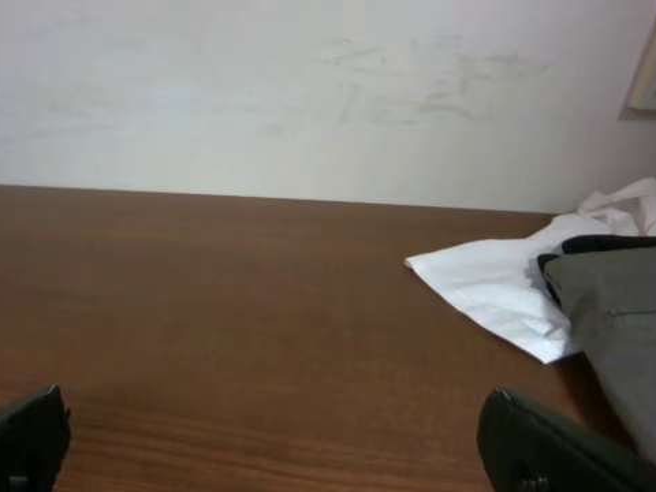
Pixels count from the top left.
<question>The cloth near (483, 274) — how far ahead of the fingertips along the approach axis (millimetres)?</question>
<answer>about 333 millimetres</answer>
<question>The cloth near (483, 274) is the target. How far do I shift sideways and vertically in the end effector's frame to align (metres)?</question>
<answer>right 0.214 metres, down 0.146 metres</answer>
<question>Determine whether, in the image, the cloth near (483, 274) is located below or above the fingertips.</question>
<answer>above</answer>
